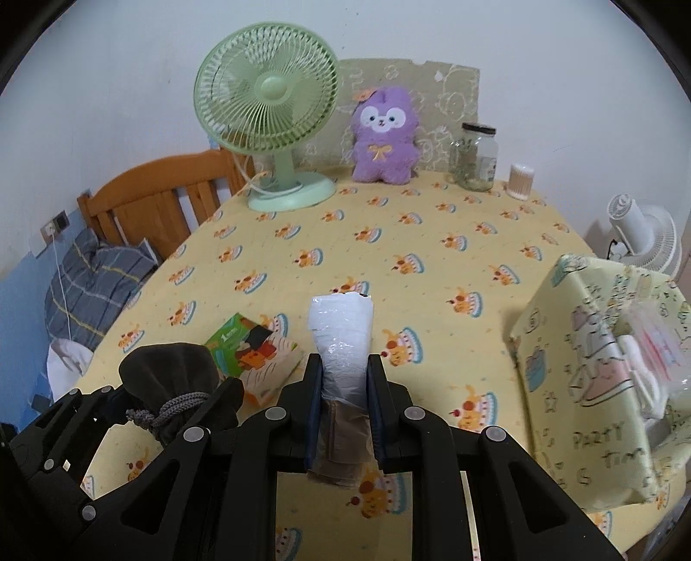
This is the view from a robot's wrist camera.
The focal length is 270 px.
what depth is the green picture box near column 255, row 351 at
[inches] 7.4 in
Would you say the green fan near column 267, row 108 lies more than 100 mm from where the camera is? yes
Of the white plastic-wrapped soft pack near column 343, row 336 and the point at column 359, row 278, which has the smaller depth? the white plastic-wrapped soft pack near column 343, row 336
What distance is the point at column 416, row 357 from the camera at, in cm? 20.3 cm
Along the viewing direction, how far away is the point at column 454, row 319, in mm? 228 mm
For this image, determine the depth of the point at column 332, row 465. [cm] 9.2 cm
